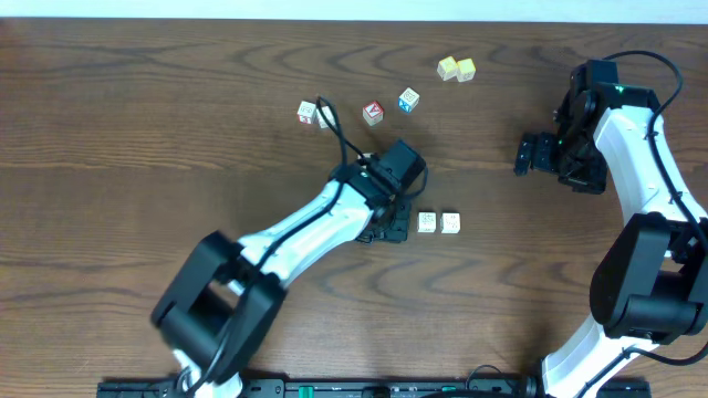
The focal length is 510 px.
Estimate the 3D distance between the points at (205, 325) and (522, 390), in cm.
48.6
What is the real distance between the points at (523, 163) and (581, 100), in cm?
18.5
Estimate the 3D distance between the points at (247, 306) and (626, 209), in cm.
40.2
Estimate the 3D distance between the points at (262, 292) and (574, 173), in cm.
54.4
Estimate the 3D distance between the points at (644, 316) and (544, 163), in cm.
33.9
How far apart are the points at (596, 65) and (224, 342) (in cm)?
59.9
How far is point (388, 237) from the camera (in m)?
0.778
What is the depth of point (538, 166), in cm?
78.0
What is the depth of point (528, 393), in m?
0.704
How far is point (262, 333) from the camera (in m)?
0.479
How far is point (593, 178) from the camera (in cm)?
77.4
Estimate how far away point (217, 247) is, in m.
0.456
